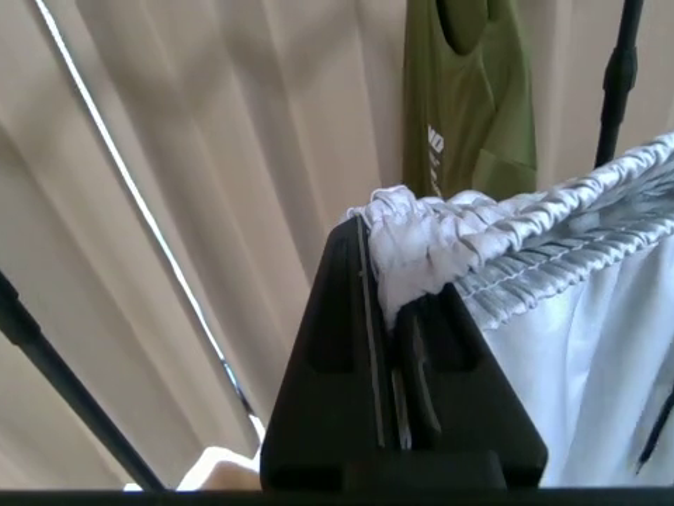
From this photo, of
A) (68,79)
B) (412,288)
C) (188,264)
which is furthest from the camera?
(188,264)

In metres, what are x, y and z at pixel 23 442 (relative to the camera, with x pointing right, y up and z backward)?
(-0.487, -0.294, -0.706)

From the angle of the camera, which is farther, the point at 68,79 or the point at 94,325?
the point at 94,325

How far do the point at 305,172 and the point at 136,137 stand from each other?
0.223 meters

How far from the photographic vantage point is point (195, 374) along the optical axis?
2.514ft

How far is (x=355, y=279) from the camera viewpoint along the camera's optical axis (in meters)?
0.094

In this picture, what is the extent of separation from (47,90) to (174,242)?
0.759ft

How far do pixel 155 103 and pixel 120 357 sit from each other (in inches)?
15.90

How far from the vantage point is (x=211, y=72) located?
52.3cm

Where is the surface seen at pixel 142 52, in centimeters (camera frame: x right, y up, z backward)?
(-20.9, 21.6, -49.1)

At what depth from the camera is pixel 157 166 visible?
0.562 m

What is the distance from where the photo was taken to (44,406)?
0.693 metres

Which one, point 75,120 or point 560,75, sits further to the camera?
point 560,75

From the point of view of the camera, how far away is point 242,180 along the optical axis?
0.610 meters

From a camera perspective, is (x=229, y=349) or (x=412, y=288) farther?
(x=229, y=349)

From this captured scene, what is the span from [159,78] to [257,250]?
0.272 metres

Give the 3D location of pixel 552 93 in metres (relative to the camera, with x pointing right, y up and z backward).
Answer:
(0.342, 0.253, -0.717)

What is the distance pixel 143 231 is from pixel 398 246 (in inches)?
22.09

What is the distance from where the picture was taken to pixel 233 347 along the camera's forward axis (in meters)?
0.772

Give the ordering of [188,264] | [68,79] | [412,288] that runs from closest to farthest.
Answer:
[412,288] < [68,79] < [188,264]

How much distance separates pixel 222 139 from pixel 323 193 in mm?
175

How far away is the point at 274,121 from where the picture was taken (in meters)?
0.590

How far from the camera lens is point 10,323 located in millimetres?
391
